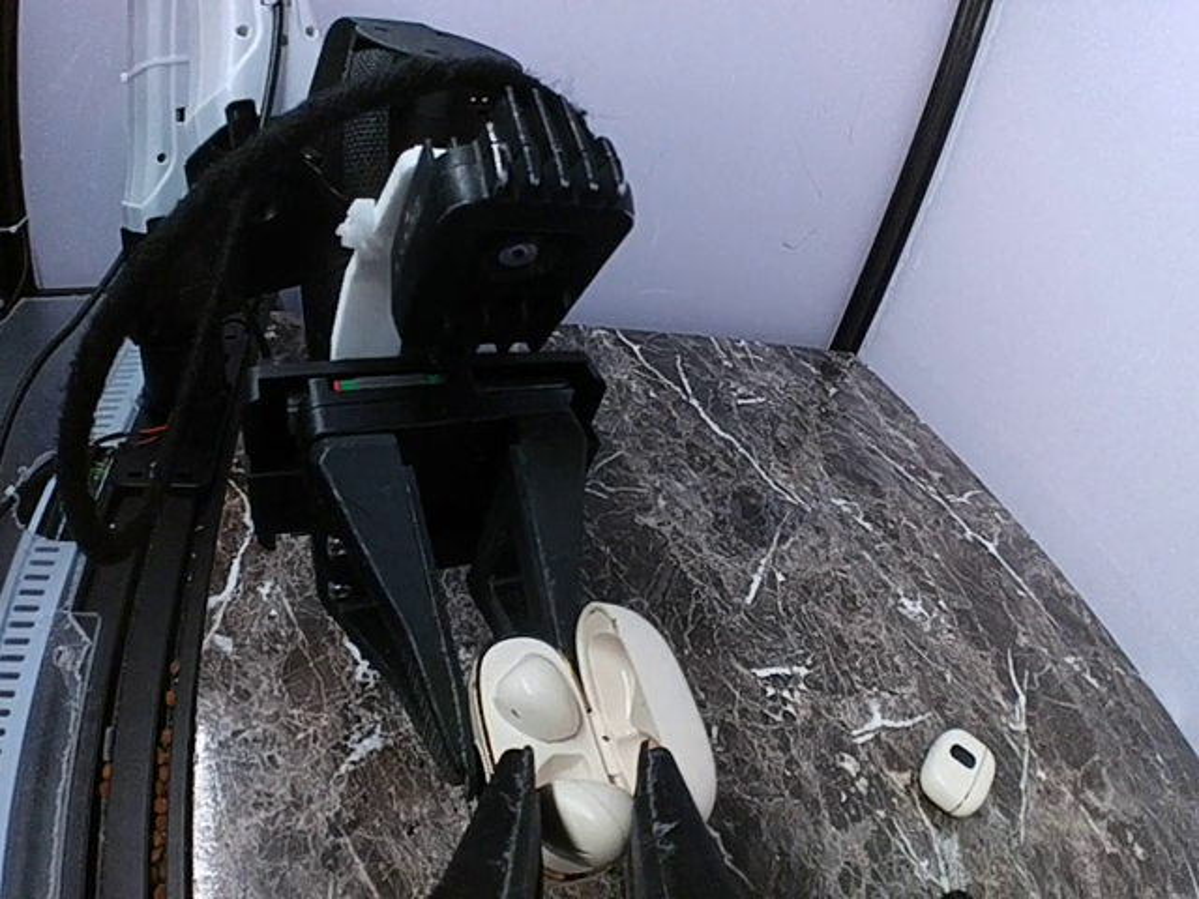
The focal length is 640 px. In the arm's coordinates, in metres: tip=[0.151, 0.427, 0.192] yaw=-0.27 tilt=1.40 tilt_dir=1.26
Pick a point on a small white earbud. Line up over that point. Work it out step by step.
Small white earbud: pixel (534, 697)
Going straight down, the gripper lands: below the picture
Offset right in the picture ≈ -0.007 m
Offset up in the picture ≈ 0.021 m
Picture right, in the arm's axes = (cos(yaw), sin(yaw)) = (cos(-0.27), sin(-0.27)) = (0.964, -0.267)
Picture up, in the arm's axes = (-sin(yaw), cos(yaw)) = (0.267, 0.964)
Move = offset right × picture right + offset up × picture up = -0.007 × (0.964, -0.267) + 0.021 × (0.267, 0.964) = (-0.001, 0.022) m
Target = tip + move = (0.151, 0.427) + (-0.001, 0.022) = (0.150, 0.449) m
Length of the move = √((-0.001)² + 0.022²) = 0.022 m
Lined up before moving (within 0.02 m)? 0.022 ≥ 0.02, so no
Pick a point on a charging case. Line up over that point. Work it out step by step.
Charging case: pixel (592, 720)
Going straight down, the gripper lands: below the picture
Offset right in the picture ≈ 0.005 m
Offset up in the picture ≈ 0.018 m
Picture right, in the arm's axes = (cos(yaw), sin(yaw)) = (cos(-0.27), sin(-0.27)) = (0.964, -0.267)
Picture up, in the arm's axes = (-sin(yaw), cos(yaw)) = (0.267, 0.964)
Move = offset right × picture right + offset up × picture up = 0.005 × (0.964, -0.267) + 0.018 × (0.267, 0.964) = (0.010, 0.016) m
Target = tip + move = (0.151, 0.427) + (0.010, 0.016) = (0.161, 0.443) m
Length of the move = √(0.010² + 0.016²) = 0.019 m
Lined up before moving (within 0.02 m)? 0.019 < 0.02, so yes
